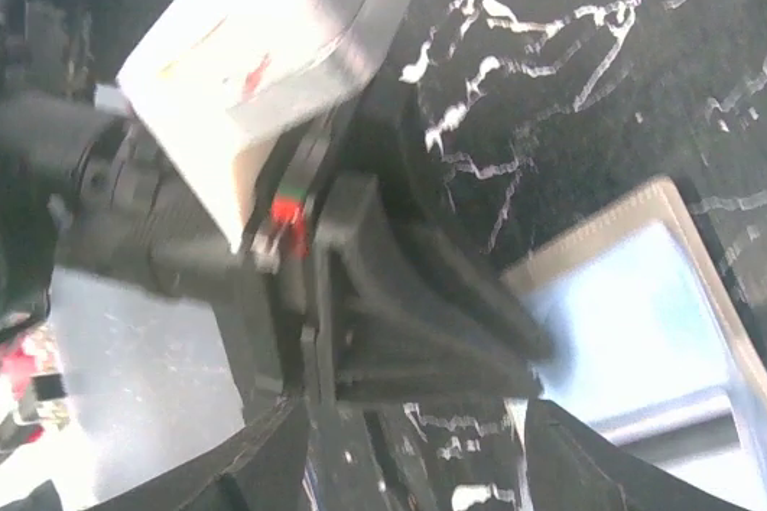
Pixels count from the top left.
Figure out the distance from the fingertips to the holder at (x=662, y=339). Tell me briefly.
Distance is 11.7 cm.
